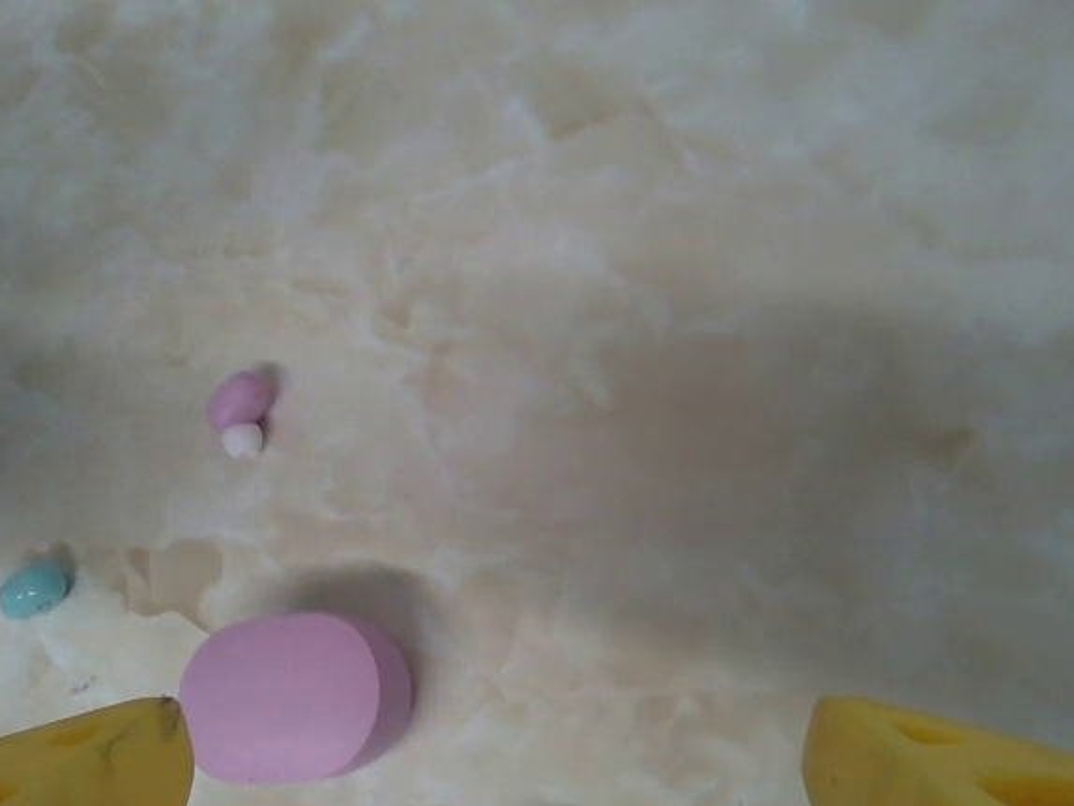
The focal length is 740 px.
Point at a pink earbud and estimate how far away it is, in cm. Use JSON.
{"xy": [240, 399], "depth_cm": 22.9}
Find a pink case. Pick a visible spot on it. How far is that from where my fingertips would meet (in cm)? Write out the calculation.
Where the fingertips would meet: pixel (499, 734), depth ≈ 9.3 cm
Pink case: pixel (292, 696), depth ≈ 18.0 cm
Forward = object depth − fingertip depth = 18.0 − 9.3 = 8.7 cm
Right of the fingertips ≈ -5.0 cm
Down from the fingertips ≈ 2.3 cm
Distance = √(forward² + right² + down²) = √(8.7² + (-5.0)² + 2.3²) = 10.3 cm
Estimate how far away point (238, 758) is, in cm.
18.2
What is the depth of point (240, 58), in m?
0.294
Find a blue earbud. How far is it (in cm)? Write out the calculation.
Position in the image: (32, 591)
Edge pixels: (19, 568), (47, 610)
Span in the image = √((47 − 19)² + (610 − 568)²) = 50 px
True span ≈ 1.7 cm
Distance from the camera = focal length × true span ÷ span in the image = 740 × 1.7 ÷ 50 = 25.2 cm
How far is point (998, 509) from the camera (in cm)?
16.1
